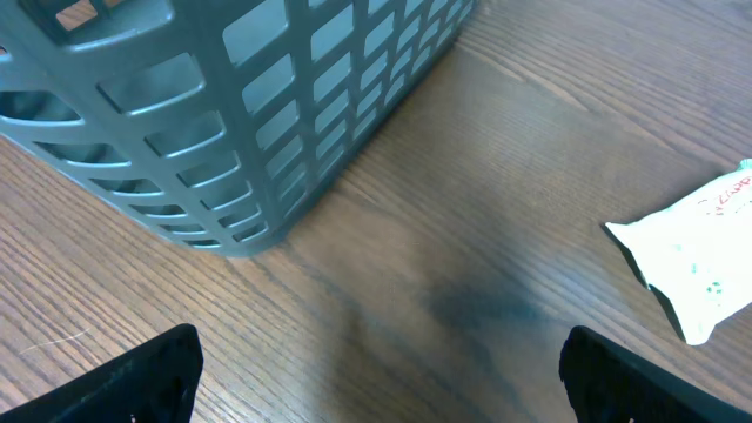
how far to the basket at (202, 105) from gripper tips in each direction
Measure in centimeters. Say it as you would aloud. Left five centimetres, up five centimetres, forward five centimetres.
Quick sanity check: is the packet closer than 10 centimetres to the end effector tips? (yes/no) No.
